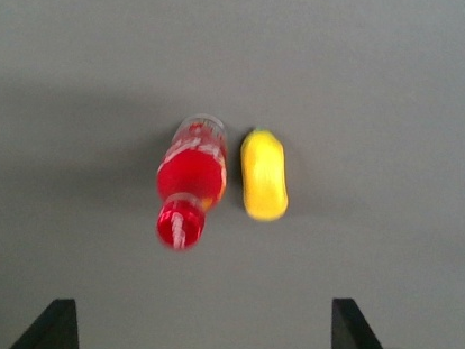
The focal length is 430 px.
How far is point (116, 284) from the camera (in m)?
0.472
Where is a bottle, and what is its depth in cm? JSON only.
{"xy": [192, 170], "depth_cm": 29.4}
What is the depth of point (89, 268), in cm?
46.6
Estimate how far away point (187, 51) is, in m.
0.389
